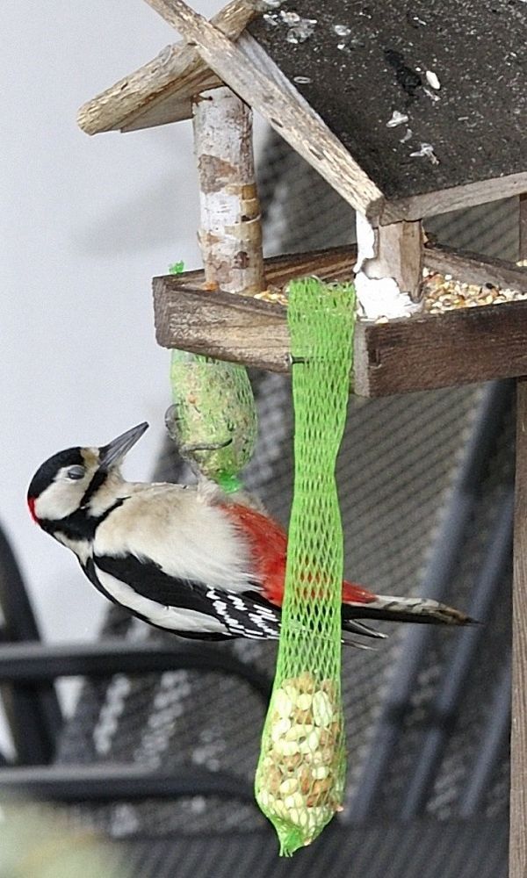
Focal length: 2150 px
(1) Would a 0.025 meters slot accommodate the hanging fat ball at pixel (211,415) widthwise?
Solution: nope
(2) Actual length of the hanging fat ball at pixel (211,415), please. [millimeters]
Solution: At its longest, the hanging fat ball at pixel (211,415) measures roughly 69 millimeters.
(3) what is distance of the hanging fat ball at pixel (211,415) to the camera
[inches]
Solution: In this image, the depth of the hanging fat ball at pixel (211,415) is roughly 42.5 inches.
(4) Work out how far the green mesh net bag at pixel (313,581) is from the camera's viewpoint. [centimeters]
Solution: The green mesh net bag at pixel (313,581) is at a depth of 98.2 centimeters.
